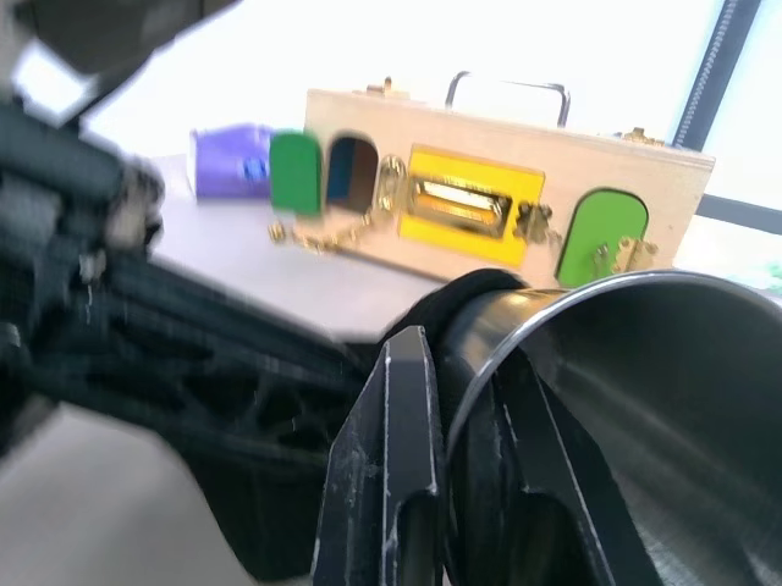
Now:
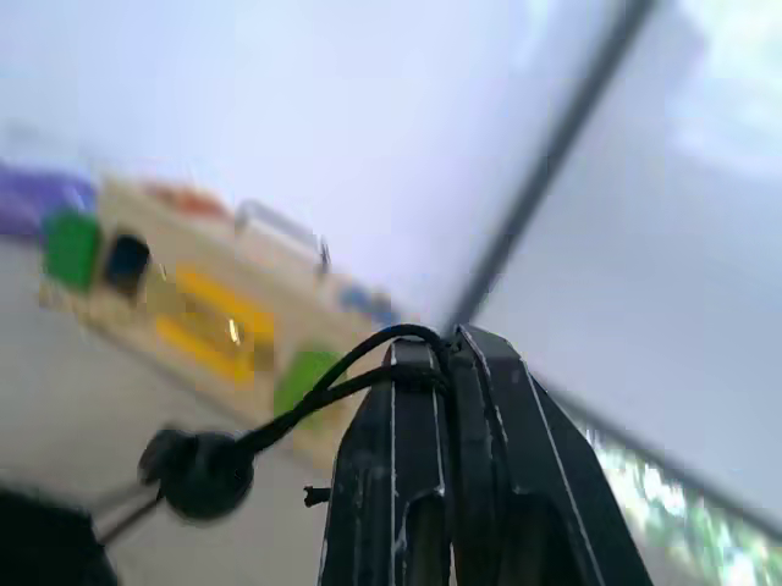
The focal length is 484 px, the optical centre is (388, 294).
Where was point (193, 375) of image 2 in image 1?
[453, 269]
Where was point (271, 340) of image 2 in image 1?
[540, 202]
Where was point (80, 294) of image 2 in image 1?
[311, 221]
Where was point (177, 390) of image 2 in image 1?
hidden
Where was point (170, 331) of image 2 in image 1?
[417, 229]
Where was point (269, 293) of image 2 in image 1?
[527, 146]
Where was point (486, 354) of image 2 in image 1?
on the gripper
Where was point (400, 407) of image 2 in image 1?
on the gripper
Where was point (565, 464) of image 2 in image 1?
on the gripper
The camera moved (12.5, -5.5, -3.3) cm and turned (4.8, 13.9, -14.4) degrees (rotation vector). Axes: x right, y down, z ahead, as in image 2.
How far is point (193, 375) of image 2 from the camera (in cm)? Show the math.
In image 1: (453, 269)
Lens distortion: small
Without the rotation = (453, 269) rotated by (-4.8, -13.9, 14.4) degrees = (335, 312)
Disparity in x = 335 - 193 = 142 px
Pixels from centre = 335 - 388 = -53 px
Depth = (focal length · move right - pixels from centre · move ahead) / disparity = (484 · 12.5 - (-53) · (-3.3)) / 142 = (6050 - 174.9) / 142 = 5875.1 / 142 = 41.4 cm
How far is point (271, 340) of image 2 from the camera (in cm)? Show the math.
In image 1: (540, 202)
Lens distortion: small
Without the rotation = (540, 202) rotated by (-4.8, -13.9, 14.4) degrees = (430, 271)
Disparity in x = 430 - 271 = 159 px
Pixels from centre = 430 - 388 = 42 px
Depth = (focal length · move right - pixels from centre · move ahead) / disparity = (484 · 12.5 - 42 · (-3.3)) / 159 = (6050 - (-138.6)) / 159 = 6188.6 / 159 = 38.9 cm
